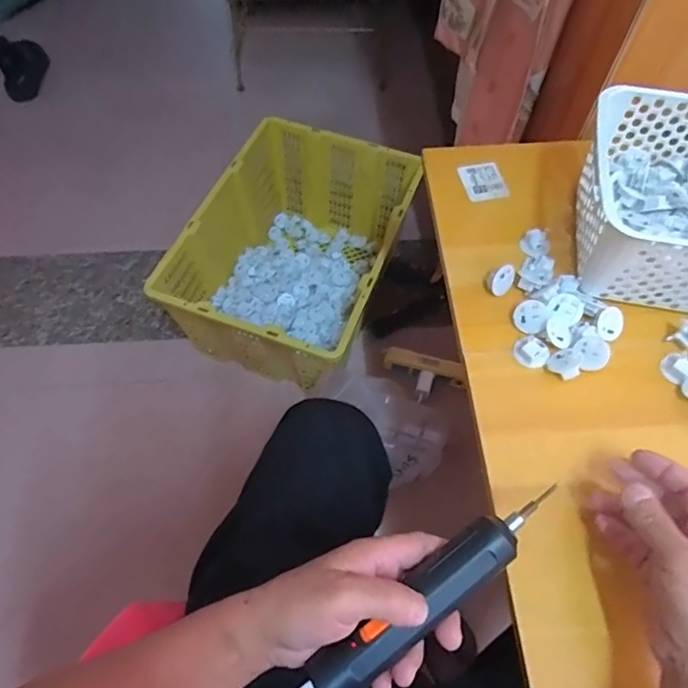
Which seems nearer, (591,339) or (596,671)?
(596,671)

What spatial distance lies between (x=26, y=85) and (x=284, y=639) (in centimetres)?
171.5

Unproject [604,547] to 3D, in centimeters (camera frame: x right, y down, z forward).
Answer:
(20.6, 16.1, 40.6)

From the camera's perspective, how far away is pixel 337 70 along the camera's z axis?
1639 millimetres

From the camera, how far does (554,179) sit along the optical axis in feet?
2.03

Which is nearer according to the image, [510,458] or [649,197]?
[510,458]

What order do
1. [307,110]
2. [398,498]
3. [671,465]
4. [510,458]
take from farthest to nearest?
[307,110] → [398,498] → [510,458] → [671,465]

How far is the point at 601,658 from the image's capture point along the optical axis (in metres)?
0.39

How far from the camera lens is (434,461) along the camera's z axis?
878mm

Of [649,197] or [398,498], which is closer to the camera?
[649,197]

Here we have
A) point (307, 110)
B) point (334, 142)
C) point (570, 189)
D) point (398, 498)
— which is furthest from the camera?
point (307, 110)

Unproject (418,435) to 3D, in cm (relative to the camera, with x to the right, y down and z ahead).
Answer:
(12.8, 15.6, 87.8)

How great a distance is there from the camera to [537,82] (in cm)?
76.4

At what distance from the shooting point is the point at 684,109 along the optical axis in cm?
52.9

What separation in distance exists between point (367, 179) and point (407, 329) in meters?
0.33

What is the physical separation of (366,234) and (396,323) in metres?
0.24

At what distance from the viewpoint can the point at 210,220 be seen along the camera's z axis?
0.96m

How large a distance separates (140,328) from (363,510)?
2.350 feet

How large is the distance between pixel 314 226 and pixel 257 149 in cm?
23.4

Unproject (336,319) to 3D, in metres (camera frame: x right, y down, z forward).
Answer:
(-0.015, -0.048, 1.023)

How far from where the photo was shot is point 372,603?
0.32 metres

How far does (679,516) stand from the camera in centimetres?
37.7

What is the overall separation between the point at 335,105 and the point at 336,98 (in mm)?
23
